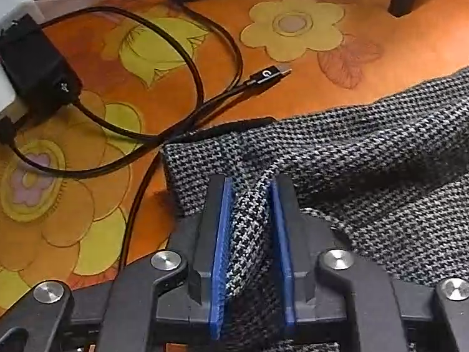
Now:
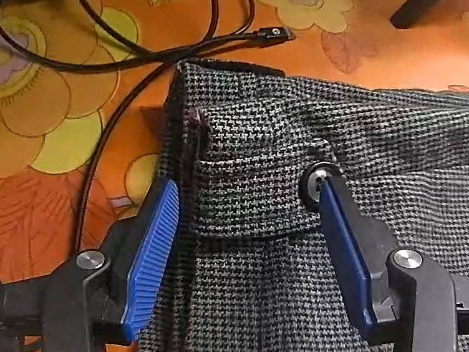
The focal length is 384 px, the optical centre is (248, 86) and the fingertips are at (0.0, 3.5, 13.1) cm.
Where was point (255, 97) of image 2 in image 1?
[240, 155]
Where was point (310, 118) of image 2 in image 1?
[297, 170]
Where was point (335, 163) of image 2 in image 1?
[332, 217]
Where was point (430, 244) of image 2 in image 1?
out of view
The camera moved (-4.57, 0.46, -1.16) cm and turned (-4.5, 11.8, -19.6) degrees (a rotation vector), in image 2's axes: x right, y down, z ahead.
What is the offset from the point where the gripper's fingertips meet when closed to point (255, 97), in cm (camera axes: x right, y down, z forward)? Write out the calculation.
Same point in image 1: (240, 155)
Lens distortion: small
Corrected for the turn = (240, 155) rotated by (4.5, -11.8, 19.6) degrees = (143, 106)
Disparity in x = 143 - 255 = -112 px
Pixels from centre = 143 - 248 = -105 px
Depth = (focal length * move right - pixels from centre * move ahead) / disparity = (384 * (-4.57) - (-105) * (-1.16)) / (-112) = (-1754.88 - 121.8) / (-112) = -1876.68 / (-112) = 16.8 cm
Right of the camera = (x - centre x) * depth / focal length = (255 - 248) * 16.8 / 384 = 0.3 cm
Down from the camera = (y - centre y) * depth / focal length = (97 - 86) * 16.8 / 384 = 0.5 cm
From the fingertips = (right, down, depth) - fingertips = (0.3, 0.5, 16.8) - (0.0, 3.5, 13.1) = (0.3, -3.0, 3.7) cm
Between the fingers? no
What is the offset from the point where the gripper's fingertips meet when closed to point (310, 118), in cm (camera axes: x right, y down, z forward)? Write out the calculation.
Same point in image 1: (297, 170)
Lens distortion: small
Corrected for the turn = (297, 170) rotated by (4.5, -11.8, 19.6) degrees = (193, 137)
Disparity in x = 193 - 310 = -117 px
Pixels from centre = 193 - 248 = -55 px
Depth = (focal length * move right - pixels from centre * move ahead) / disparity = (384 * (-4.57) - (-55) * (-1.16)) / (-117) = (-1754.88 - 63.8) / (-117) = -1818.68 / (-117) = 15.5 cm
Right of the camera = (x - centre x) * depth / focal length = (310 - 248) * 15.5 / 384 = 2.5 cm
Down from the camera = (y - centre y) * depth / focal length = (118 - 86) * 15.5 / 384 = 1.3 cm
From the fingertips = (right, down, depth) - fingertips = (2.5, 1.3, 15.5) - (0.0, 3.5, 13.1) = (2.5, -2.2, 2.4) cm
Between the fingers? no
